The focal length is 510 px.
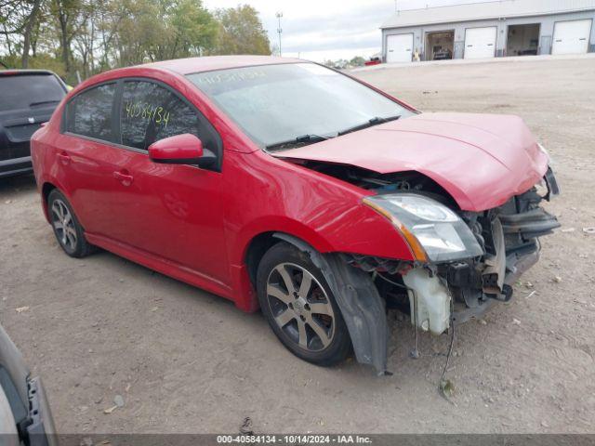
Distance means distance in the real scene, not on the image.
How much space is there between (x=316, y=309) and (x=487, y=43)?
56.6m

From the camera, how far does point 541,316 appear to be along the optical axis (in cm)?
335

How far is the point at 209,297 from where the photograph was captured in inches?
156

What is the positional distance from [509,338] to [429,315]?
0.90 m

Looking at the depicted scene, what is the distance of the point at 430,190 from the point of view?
9.23 ft

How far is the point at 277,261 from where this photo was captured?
9.71 ft

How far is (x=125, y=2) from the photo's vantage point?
3609 centimetres

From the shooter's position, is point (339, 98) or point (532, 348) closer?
point (532, 348)

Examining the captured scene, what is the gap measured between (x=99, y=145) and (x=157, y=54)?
172 ft

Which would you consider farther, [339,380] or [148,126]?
[148,126]

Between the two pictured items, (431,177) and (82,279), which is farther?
(82,279)

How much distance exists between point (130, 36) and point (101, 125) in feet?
138

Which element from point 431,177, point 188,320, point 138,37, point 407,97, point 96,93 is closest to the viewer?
point 431,177

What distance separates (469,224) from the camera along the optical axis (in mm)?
2678

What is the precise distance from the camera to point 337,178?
107 inches

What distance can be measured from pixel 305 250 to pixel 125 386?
1.36 metres

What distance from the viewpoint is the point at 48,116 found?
7.55 meters

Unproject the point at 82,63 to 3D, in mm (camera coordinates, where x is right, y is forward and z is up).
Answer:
(-17714, 41812, 13123)

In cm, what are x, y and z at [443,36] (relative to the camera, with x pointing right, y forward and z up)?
(1680, 5828, 2138)

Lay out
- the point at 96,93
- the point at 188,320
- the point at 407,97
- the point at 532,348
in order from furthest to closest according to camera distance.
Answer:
the point at 407,97 > the point at 96,93 > the point at 188,320 > the point at 532,348

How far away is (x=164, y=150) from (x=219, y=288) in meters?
1.03

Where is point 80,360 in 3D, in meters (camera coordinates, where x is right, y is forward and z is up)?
(-1.41, 3.29, -0.89)

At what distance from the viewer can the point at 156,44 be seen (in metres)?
46.4
